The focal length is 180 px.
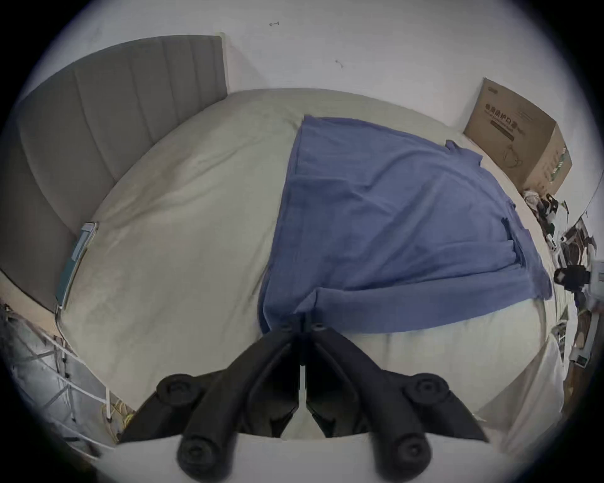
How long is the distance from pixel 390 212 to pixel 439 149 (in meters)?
0.35

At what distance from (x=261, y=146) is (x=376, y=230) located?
0.22 metres

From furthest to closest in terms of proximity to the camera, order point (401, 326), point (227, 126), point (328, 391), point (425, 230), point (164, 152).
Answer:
1. point (227, 126)
2. point (164, 152)
3. point (425, 230)
4. point (401, 326)
5. point (328, 391)

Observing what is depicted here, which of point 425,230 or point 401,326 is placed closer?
point 401,326

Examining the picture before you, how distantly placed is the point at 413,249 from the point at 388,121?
0.46 metres

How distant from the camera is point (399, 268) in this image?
0.596ft

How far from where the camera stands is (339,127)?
33.5cm

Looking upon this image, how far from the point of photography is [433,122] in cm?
62.2

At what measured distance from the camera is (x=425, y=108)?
68.8 cm

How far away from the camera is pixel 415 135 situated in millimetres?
382

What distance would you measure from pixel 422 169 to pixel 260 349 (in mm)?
385

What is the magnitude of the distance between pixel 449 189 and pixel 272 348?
0.39m

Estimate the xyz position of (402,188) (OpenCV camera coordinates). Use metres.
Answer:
(0.158, -0.085, 0.245)

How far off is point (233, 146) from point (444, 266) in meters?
0.38

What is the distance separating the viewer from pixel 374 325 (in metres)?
0.14

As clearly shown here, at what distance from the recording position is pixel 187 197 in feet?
0.66

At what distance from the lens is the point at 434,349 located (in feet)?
0.45

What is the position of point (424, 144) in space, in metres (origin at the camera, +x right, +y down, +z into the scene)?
(0.316, -0.254, 0.346)

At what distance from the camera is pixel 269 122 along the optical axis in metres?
0.34

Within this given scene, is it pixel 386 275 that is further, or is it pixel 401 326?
pixel 386 275

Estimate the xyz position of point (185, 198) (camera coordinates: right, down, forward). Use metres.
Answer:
(-0.155, -0.058, 0.201)

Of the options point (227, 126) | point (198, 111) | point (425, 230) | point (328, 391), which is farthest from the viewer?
point (198, 111)

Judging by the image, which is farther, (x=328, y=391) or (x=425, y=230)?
(x=425, y=230)
